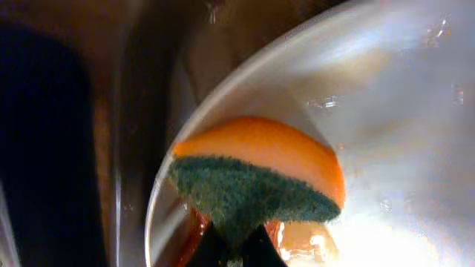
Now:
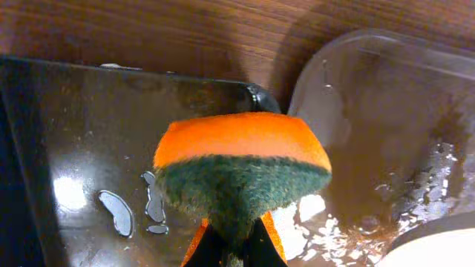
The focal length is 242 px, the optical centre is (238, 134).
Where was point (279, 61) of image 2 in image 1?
out of view
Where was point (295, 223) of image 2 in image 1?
out of view
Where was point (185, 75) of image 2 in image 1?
out of view
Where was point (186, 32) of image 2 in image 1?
out of view
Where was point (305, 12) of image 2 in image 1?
out of view
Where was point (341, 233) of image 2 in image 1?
out of view
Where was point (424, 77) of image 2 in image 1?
out of view
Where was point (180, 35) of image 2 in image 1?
out of view
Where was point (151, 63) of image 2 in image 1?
out of view
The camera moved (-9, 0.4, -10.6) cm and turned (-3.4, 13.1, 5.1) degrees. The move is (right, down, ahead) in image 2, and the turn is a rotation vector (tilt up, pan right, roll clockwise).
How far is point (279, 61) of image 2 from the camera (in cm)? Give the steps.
In image 1: out of view, so can't triangulate
Depth by eye ~ 17.1 cm
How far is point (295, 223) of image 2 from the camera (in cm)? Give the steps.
In image 1: out of view, so can't triangulate
Depth by eye ~ 22.9 cm
